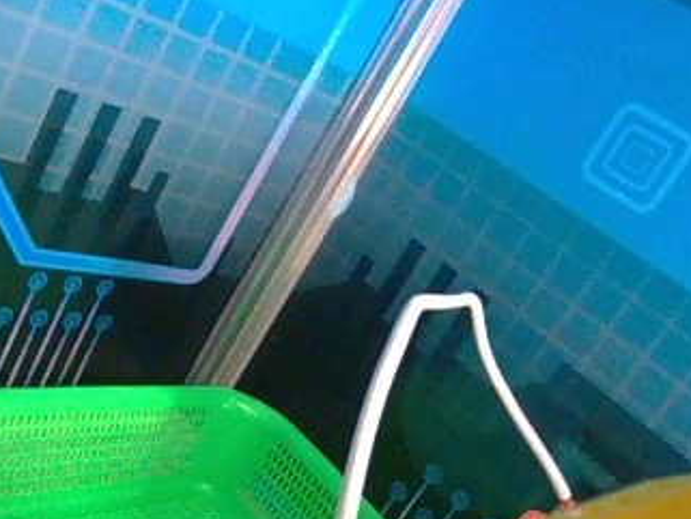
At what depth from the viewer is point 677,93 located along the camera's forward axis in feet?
2.312

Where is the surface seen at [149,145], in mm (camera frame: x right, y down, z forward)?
(-169, -98, 723)

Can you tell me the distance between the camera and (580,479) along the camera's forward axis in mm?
721

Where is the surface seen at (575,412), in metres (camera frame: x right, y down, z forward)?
(0.200, 0.134, 0.729)

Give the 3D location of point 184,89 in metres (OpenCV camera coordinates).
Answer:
(-0.138, -0.144, 0.716)

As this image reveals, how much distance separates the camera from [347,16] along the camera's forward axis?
2.609 feet

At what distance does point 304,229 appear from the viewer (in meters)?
0.885

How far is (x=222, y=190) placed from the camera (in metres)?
0.815

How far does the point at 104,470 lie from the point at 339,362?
0.274m

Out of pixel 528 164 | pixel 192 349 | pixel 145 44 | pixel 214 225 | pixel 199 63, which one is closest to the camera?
pixel 145 44

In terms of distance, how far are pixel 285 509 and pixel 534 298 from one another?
30.1 cm

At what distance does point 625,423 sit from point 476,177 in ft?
0.860

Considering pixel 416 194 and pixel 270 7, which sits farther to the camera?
pixel 416 194

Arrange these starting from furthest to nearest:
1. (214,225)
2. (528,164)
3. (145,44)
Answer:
1. (214,225)
2. (528,164)
3. (145,44)

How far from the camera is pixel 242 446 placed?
0.793 metres

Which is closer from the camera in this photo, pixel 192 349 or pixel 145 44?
pixel 145 44

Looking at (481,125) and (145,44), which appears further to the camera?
(481,125)

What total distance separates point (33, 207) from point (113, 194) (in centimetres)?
7.3

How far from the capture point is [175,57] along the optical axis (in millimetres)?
691

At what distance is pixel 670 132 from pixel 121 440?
52.7 centimetres

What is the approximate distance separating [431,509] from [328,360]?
188 mm

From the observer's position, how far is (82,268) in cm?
75.0

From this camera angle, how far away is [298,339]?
2.972 feet
